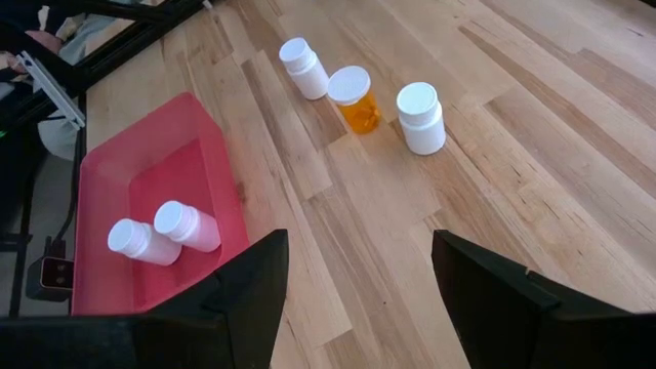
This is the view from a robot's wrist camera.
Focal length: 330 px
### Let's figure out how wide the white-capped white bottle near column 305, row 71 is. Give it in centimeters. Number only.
3.8

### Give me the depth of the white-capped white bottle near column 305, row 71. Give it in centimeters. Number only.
39.1

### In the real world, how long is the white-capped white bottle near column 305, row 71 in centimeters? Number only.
7.8

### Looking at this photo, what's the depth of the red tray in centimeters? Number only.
48.9

